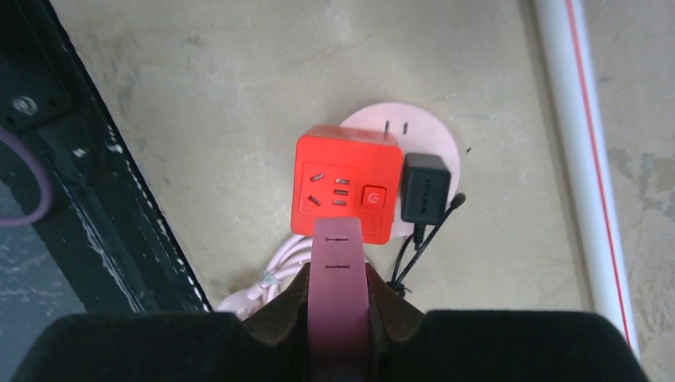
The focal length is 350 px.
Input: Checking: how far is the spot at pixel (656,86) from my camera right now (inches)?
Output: 9.9
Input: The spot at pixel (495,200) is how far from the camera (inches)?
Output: 11.1
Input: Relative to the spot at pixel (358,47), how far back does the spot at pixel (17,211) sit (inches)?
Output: 1.8
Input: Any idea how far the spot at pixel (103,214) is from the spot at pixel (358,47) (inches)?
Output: 10.2
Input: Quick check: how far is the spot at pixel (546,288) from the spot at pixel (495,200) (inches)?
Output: 3.9
